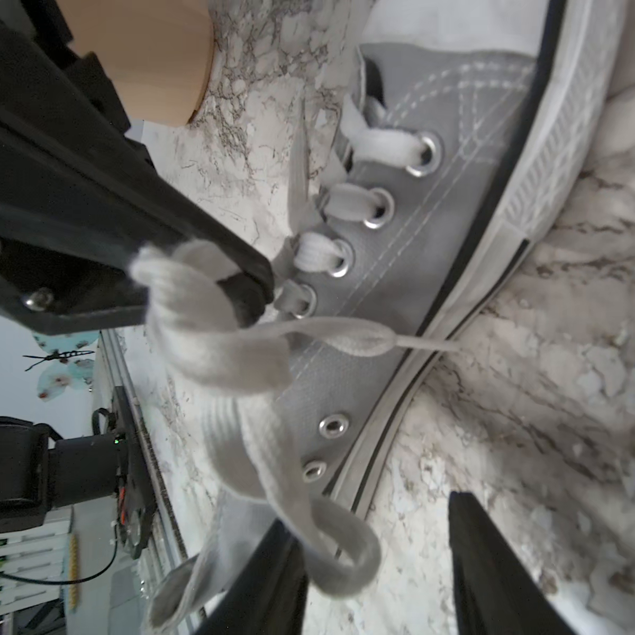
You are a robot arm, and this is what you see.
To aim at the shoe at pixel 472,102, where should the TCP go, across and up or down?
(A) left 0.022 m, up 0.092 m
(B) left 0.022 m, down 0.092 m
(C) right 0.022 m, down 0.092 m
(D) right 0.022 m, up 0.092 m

D

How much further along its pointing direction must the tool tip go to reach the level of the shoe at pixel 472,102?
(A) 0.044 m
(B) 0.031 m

B

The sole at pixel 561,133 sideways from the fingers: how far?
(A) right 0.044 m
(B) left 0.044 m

A

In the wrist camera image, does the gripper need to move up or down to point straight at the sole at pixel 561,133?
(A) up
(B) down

A

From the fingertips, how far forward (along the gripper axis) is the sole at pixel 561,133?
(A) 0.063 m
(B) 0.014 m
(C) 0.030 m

C

